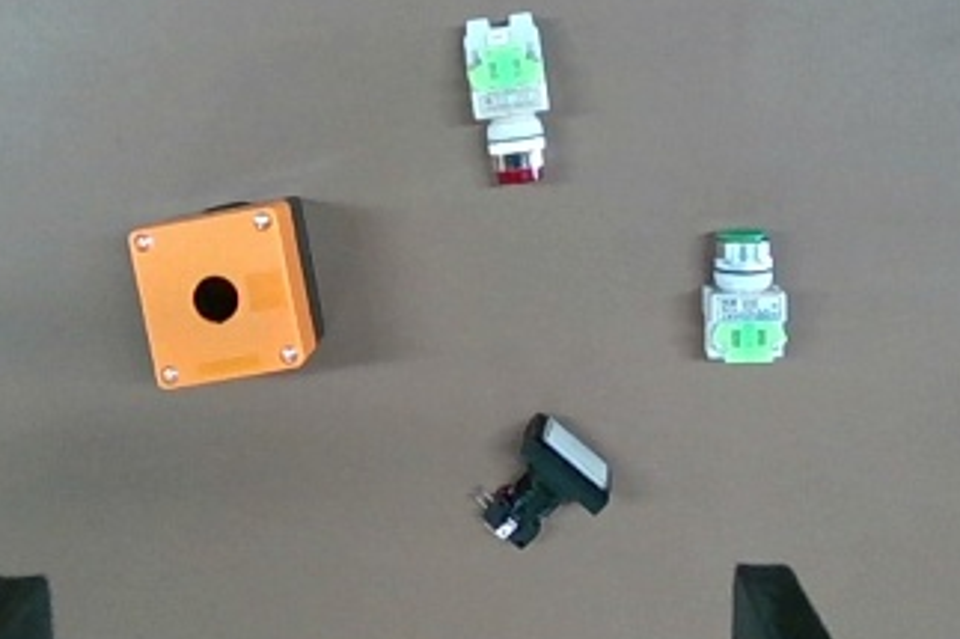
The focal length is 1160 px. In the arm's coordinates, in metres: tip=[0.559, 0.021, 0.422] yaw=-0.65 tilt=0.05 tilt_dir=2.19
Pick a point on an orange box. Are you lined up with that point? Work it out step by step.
Orange box: at (230, 289)
Spot straight below the gripper: (494, 221)
Error right in the picture: about -0.122 m
Error up in the picture: about -0.024 m
Picture right, in the arm's axes = (cos(yaw), sin(yaw)) = (cos(-0.65), sin(-0.65)) = (0.796, -0.605)
Picture up, in the arm's axes = (-sin(yaw), cos(yaw)) = (0.605, 0.796)
Move = error right * picture right + error up * picture up = -0.122 * (0.796, -0.605) + (-0.024) * (0.605, 0.796) = (-0.112, 0.055) m
Target = tip + move = (0.559, 0.021) + (-0.112, 0.055) = (0.447, 0.076) m
Length of the move = sqrt((-0.112)^2 + 0.055^2) = 0.125 m
Lined up (within 0.02 m)? 0.125 >= 0.02, so no
